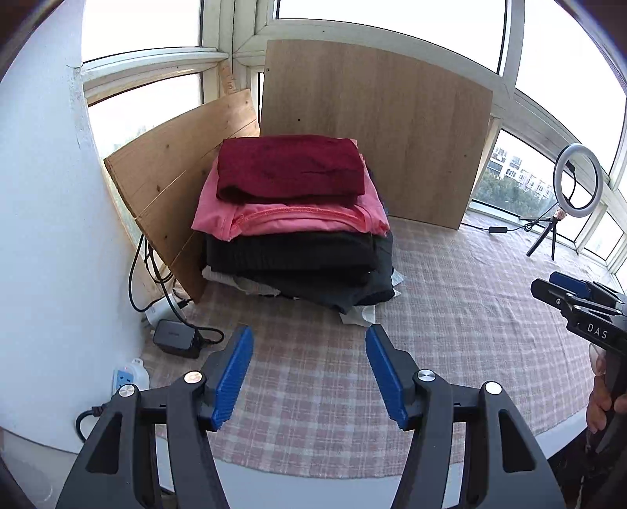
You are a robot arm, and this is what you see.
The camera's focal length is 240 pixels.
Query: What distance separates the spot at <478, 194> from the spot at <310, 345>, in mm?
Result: 689
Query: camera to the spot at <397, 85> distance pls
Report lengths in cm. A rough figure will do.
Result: 35
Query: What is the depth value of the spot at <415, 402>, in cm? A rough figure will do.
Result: 7
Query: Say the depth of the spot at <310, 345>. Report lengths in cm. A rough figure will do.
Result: 36
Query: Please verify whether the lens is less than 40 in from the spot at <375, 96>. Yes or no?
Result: yes
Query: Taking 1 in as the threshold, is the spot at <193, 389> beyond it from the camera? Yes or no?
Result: yes
